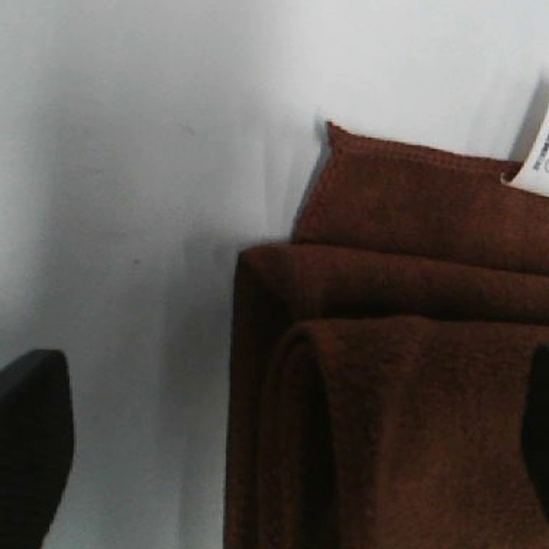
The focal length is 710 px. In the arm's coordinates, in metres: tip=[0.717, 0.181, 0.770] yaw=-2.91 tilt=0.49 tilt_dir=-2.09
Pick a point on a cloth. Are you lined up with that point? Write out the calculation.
Cloth: at (390, 329)
Spot straight below the gripper: (229, 348)
Gap right in the image ≈ 0.023 m
Gap up in the image ≈ 0.009 m
Image right, in the arm's axes = (cos(yaw), sin(yaw)) = (cos(-2.91), sin(-2.91)) = (-0.973, -0.230)
Image up, in the arm's axes = (-sin(yaw), cos(yaw)) = (0.230, -0.973)
Move = gap right × image right + gap up × image up = 0.023 × (-0.973, -0.230) + 0.009 × (0.230, -0.973) = (-0.020, -0.014) m
Goal = tip + move = (0.717, 0.181) + (-0.020, -0.014) = (0.697, 0.167) m
Distance to move = √((-0.020)² + (-0.014)²) = 0.024 m
Lined up (within 0.02 m)? 0.024 ≥ 0.02, so no
